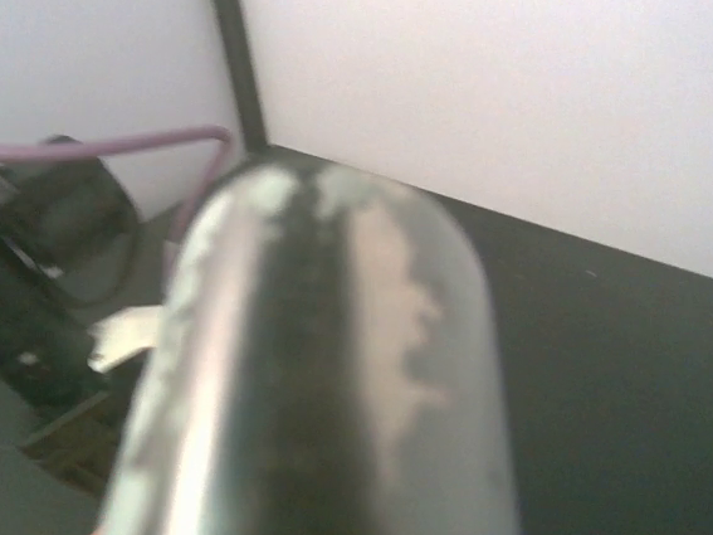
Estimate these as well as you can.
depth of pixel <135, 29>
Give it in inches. Approximately 25.6 in.
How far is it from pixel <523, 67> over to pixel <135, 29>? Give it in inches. ~17.9 in
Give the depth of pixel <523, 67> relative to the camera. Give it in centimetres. It's 55.6 cm away.
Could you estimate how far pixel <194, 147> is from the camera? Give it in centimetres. Maybe 77.8 cm.
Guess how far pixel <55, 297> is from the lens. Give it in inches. Estimated at 12.4 in.
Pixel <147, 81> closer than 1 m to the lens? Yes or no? yes
